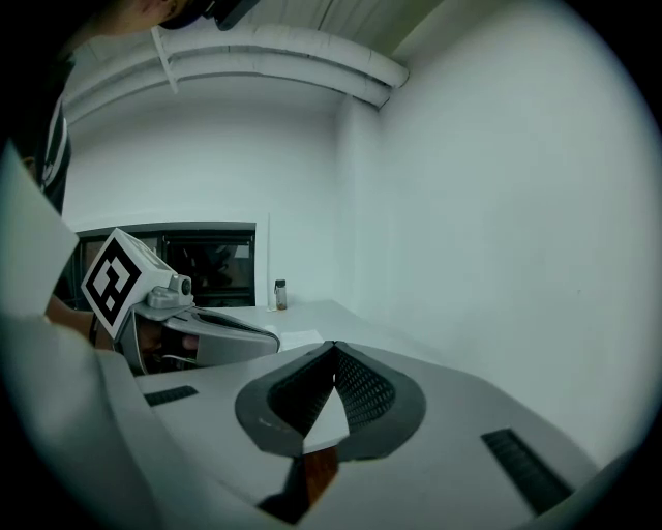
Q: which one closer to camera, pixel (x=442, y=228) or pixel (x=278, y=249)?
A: Pixel (x=442, y=228) is in front.
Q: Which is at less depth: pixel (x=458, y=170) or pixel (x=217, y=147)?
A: pixel (x=458, y=170)
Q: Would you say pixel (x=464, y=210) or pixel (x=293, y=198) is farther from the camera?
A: I think pixel (x=293, y=198).
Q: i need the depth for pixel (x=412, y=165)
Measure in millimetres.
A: About 755 mm.
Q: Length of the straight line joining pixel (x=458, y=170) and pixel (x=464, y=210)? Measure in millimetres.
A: About 190 mm.
